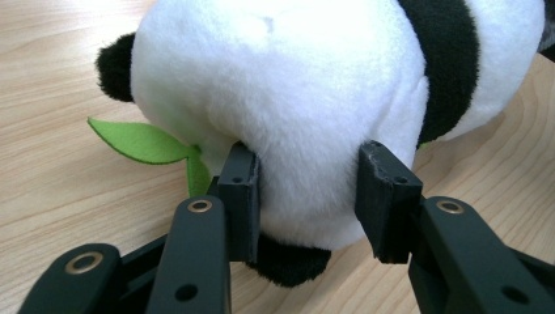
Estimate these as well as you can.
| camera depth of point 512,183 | 8.7 inches |
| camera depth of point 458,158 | 8.8 inches |
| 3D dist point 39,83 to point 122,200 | 3.9 inches |
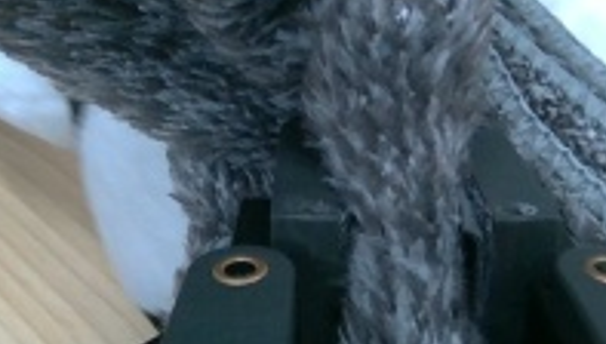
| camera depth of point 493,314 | 3.0 inches |
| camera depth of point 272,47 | 3.5 inches |
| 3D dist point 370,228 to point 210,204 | 1.1 inches |
